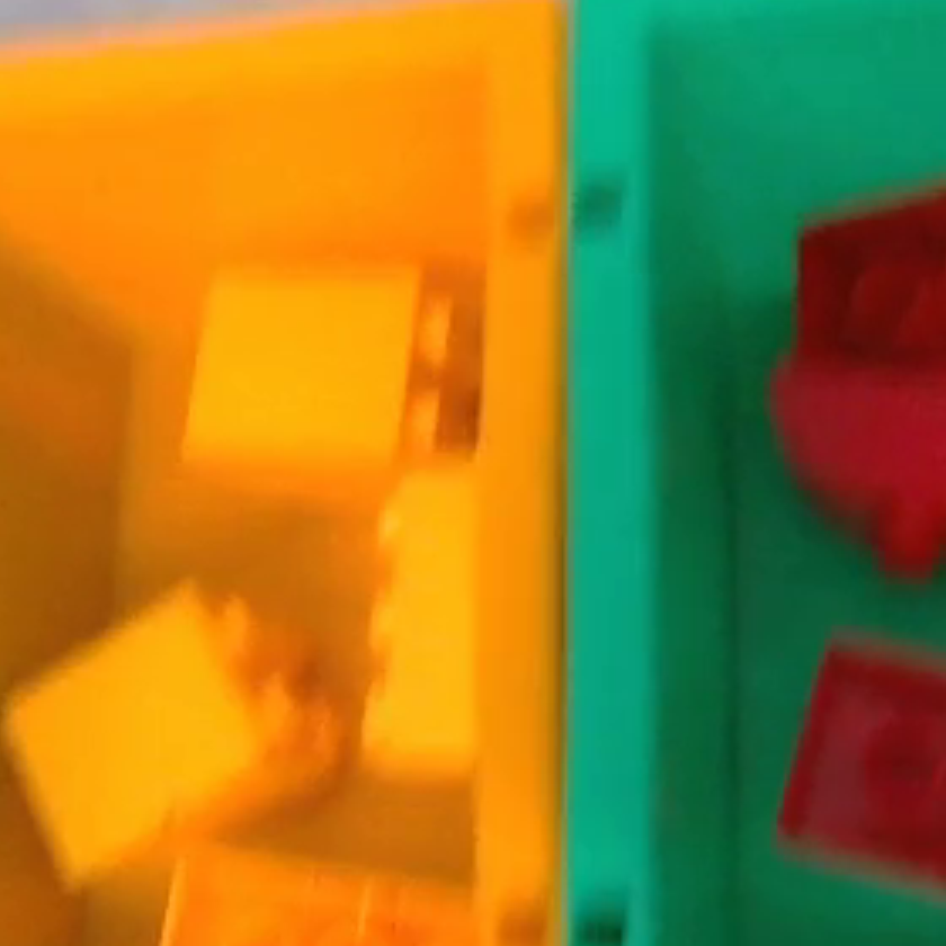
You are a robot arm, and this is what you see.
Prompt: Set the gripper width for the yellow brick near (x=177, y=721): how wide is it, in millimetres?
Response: I'd estimate 50 millimetres.

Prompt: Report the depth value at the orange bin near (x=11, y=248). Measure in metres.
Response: Roughly 0.221 metres.

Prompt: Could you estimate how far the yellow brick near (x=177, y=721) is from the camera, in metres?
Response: It's roughly 0.213 metres from the lens.

